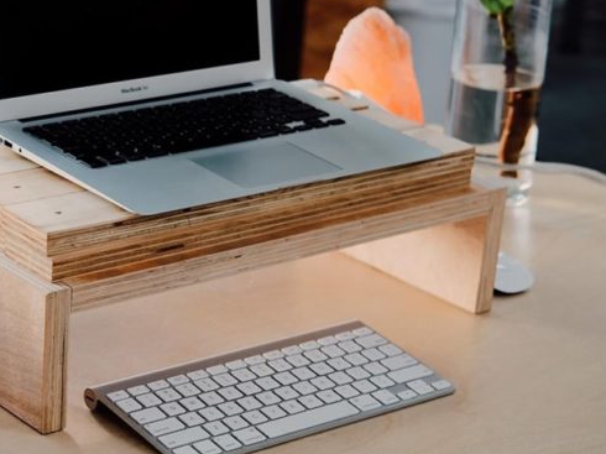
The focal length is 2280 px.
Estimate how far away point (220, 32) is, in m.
1.861
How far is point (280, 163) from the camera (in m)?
1.742
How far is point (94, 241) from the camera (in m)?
1.617
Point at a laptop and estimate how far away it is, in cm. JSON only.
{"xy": [145, 30], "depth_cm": 181.7}
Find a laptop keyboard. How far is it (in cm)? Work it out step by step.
Position in the image: (179, 125)
Endpoints: (30, 132), (341, 120)
Size in the image = sqrt((341 - 30)^2 + (132 - 120)^2) = 311 px
Real size ≈ 24.4 cm
Distance = focal length * real size / size in the image = 2280 * 24.4 / 311 = 178.9 cm
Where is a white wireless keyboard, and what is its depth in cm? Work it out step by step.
Position in the image: (268, 394)
Endpoints: (85, 405), (448, 381)
Size in the image = sqrt((448 - 85)^2 + (405 - 381)^2) = 364 px
Real size ≈ 26.6 cm
Distance = focal length * real size / size in the image = 2280 * 26.6 / 364 = 166.6 cm
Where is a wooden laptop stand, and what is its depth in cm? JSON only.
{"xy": [95, 255], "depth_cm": 161.9}
